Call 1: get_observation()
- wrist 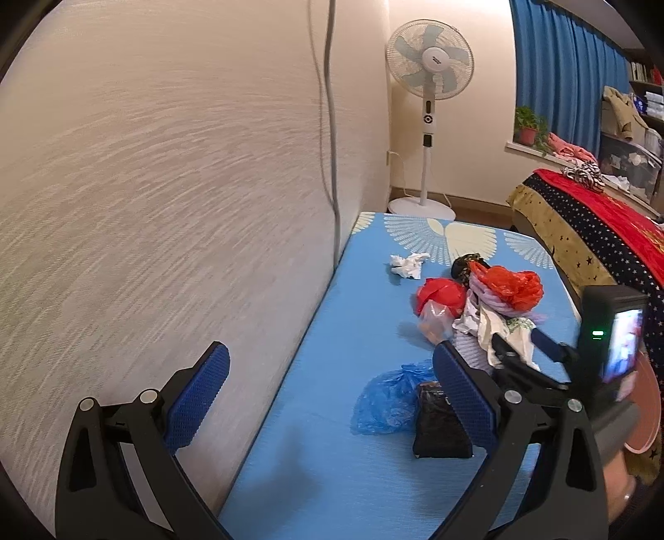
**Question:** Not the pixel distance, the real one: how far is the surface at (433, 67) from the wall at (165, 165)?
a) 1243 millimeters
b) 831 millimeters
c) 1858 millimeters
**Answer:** a

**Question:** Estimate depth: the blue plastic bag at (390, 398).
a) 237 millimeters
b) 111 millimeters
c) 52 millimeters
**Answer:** a

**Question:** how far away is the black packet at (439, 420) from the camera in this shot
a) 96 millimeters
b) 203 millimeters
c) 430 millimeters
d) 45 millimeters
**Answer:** b

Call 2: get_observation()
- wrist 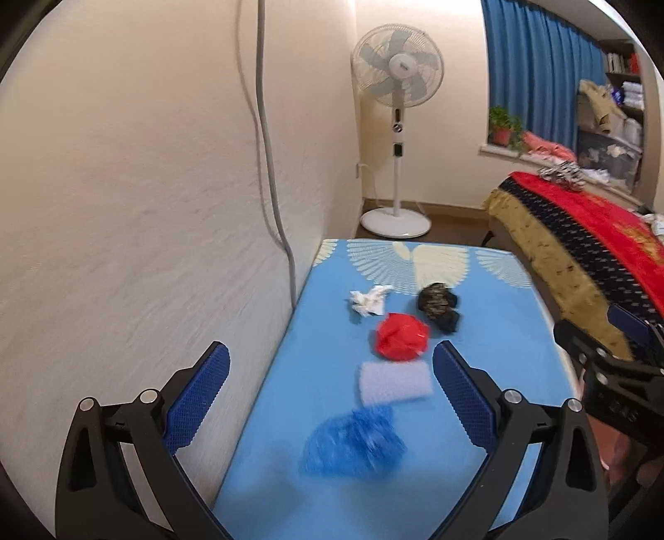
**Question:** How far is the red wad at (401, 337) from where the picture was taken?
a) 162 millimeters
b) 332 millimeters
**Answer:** b

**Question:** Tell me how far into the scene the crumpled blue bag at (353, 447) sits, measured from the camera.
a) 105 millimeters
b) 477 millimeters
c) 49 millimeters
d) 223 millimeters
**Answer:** d

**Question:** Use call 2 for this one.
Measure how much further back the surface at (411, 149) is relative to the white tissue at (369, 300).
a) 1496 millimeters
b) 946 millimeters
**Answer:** b

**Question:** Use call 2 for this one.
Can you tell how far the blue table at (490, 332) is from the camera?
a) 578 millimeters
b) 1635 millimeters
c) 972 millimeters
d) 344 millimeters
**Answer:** d

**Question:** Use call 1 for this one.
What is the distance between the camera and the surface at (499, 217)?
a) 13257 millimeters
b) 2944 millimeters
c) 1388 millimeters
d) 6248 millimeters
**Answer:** c

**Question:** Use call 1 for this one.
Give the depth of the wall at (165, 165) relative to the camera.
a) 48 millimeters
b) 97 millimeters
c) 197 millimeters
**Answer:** b

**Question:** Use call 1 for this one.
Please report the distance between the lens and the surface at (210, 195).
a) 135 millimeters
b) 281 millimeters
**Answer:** a

